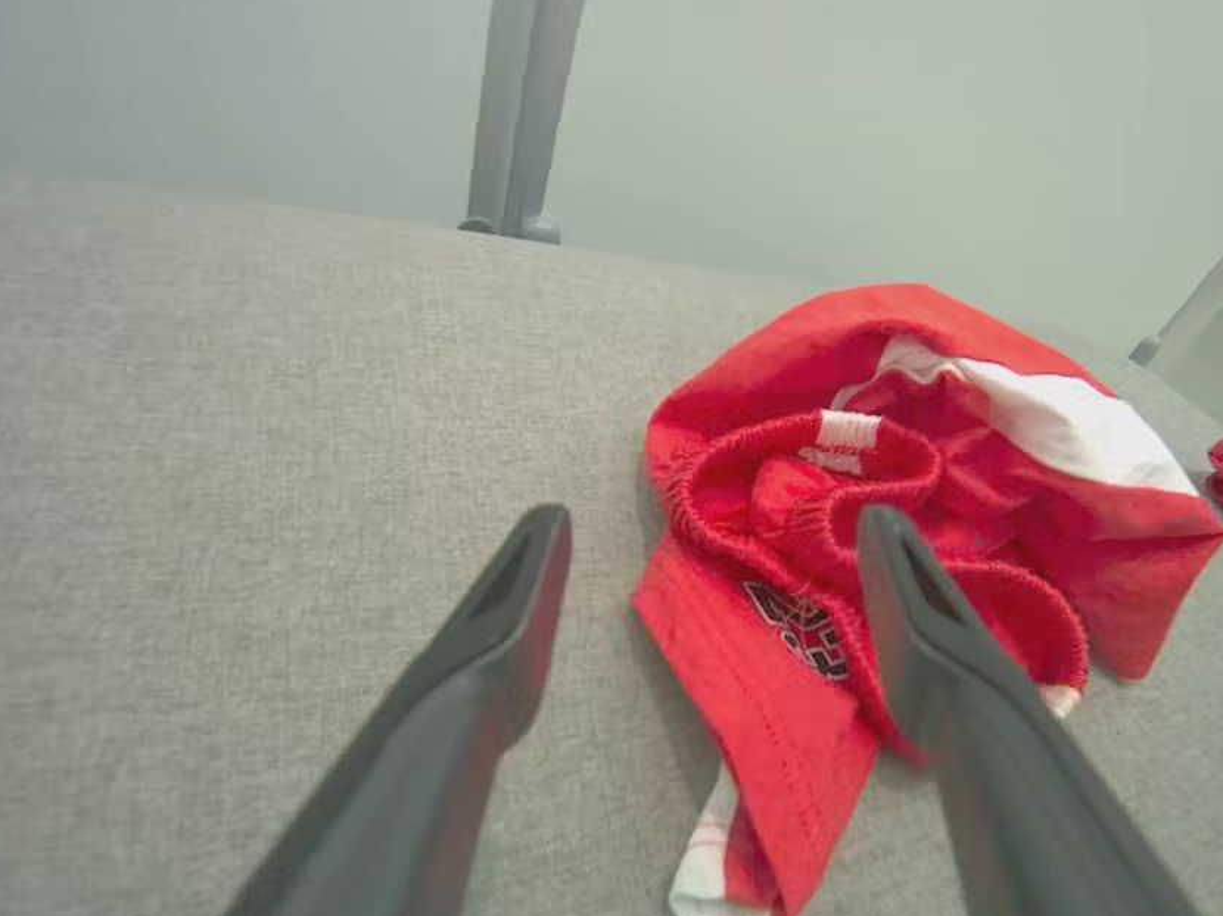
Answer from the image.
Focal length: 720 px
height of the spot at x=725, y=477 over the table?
It's 0.034 metres up.
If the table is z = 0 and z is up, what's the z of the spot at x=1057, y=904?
It's 0.123 metres up.
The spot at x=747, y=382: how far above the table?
It's 0.052 metres up.
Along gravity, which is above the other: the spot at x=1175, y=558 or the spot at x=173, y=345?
The spot at x=1175, y=558 is higher.
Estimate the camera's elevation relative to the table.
The camera is at 0.173 metres.
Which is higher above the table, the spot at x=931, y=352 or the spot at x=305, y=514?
It's the spot at x=931, y=352.
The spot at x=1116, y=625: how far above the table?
Its height is 0.026 metres.
